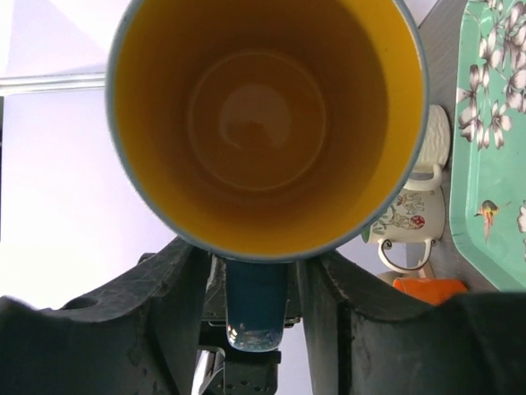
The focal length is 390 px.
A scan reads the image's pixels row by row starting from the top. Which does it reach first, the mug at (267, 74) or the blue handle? The mug
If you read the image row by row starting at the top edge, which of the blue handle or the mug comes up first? The mug
